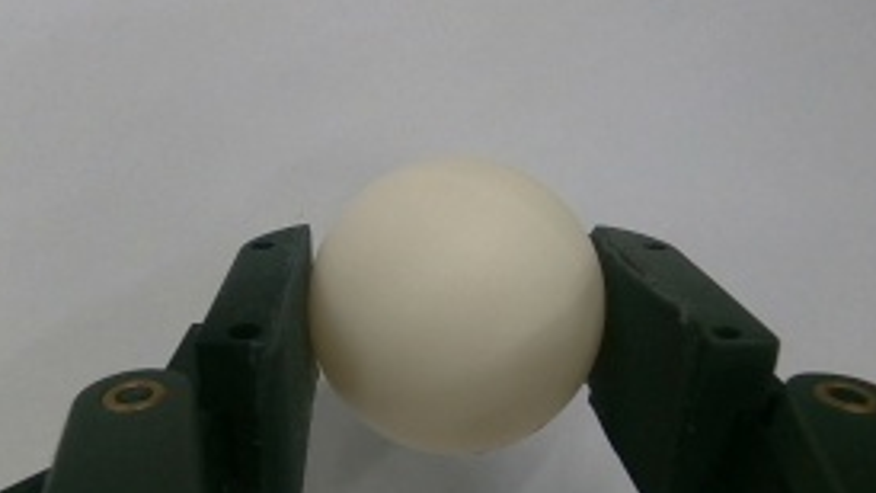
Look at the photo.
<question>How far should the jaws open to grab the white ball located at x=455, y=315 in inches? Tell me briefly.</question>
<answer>Roughly 1.7 inches.</answer>
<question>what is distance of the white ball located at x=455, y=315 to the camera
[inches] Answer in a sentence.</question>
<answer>It's 3.7 inches away.</answer>
